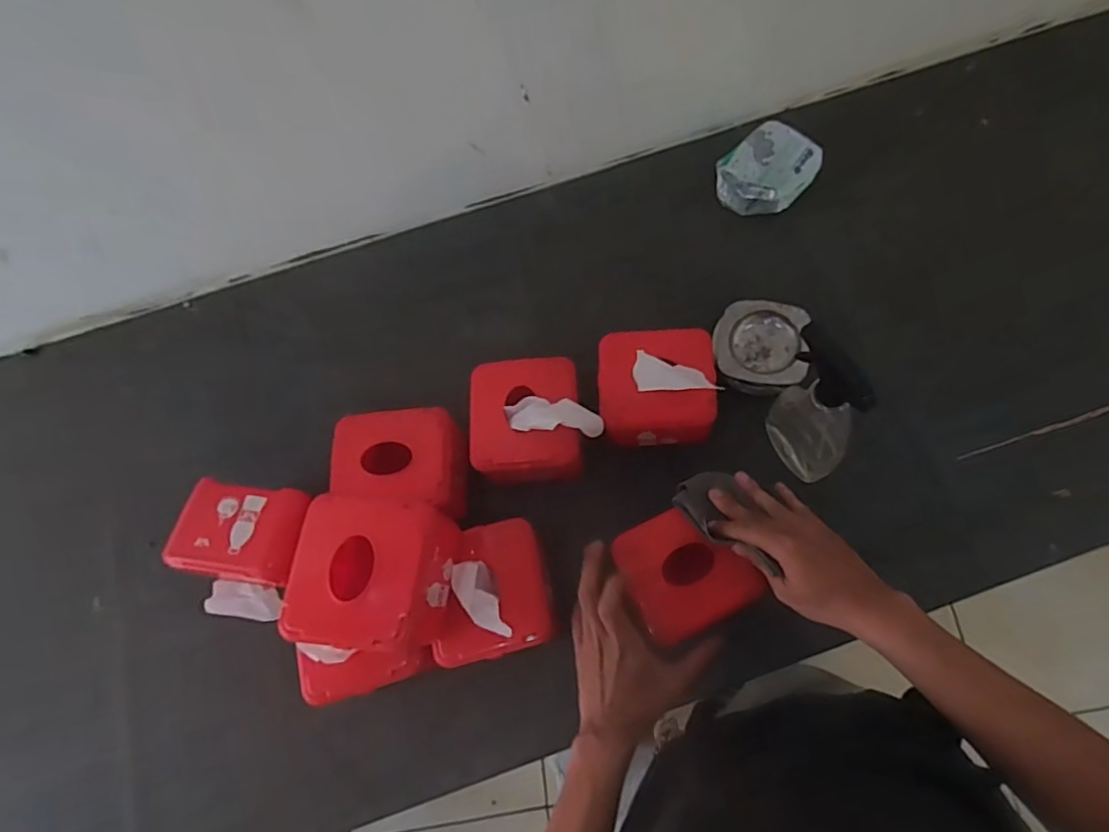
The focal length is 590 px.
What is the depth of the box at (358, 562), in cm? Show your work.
Edge pixels: (294, 553), (458, 553)
Physical span ≈ 15.1 cm
Span in the image = 458 - 294 = 164 px
Depth = focal length * physical span / span in the image = 590 * 15.1 / 164 = 54.3 cm
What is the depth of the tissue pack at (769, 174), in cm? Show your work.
Edge pixels: (803, 134), (728, 209)
Physical span ≈ 14.3 cm
Span in the image = sqrt((803 - 728)^2 + (209 - 134)^2) = 106 px
Depth = focal length * physical span / span in the image = 590 * 14.3 / 106 = 79.6 cm
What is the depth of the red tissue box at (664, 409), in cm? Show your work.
Edge pixels: (597, 378), (717, 378)
Physical span ≈ 13.5 cm
Span in the image = 717 - 597 = 120 px
Depth = focal length * physical span / span in the image = 590 * 13.5 / 120 = 66.4 cm
